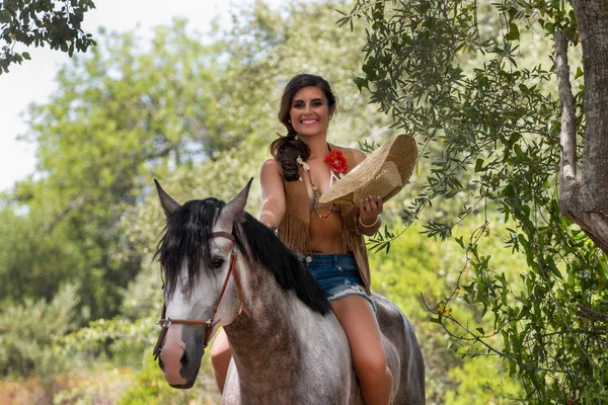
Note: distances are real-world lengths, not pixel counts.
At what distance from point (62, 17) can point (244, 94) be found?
32153 millimetres

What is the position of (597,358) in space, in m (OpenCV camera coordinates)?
(1.62, 0.87, 8.73)

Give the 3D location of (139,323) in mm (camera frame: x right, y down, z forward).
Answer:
(-3359, 2470, 32208)

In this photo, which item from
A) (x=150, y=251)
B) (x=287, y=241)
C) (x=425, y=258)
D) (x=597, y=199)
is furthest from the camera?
(x=150, y=251)

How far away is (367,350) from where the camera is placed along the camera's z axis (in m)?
7.92

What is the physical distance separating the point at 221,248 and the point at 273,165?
202cm

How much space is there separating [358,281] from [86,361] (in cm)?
4295

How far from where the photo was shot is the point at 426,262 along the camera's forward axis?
2160 centimetres

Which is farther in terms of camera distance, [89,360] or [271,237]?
[89,360]

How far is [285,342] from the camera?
7289 mm

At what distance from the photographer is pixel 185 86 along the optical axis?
75.9m

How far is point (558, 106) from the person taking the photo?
8.88 m

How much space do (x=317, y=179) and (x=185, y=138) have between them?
6722 centimetres

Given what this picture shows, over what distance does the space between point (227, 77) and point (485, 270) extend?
36057 mm

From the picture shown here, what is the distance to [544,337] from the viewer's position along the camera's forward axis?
9233 millimetres

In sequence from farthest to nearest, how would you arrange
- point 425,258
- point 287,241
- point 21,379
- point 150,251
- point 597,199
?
point 21,379, point 150,251, point 425,258, point 287,241, point 597,199

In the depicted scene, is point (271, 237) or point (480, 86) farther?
point (480, 86)

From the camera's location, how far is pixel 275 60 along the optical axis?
37.3m

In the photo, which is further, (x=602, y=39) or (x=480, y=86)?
(x=480, y=86)

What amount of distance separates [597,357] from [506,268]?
11.4 m

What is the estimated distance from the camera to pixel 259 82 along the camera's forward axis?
4022cm

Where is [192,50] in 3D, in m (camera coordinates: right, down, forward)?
(-5.53, -7.53, 77.91)

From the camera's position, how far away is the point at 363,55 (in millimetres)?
30888
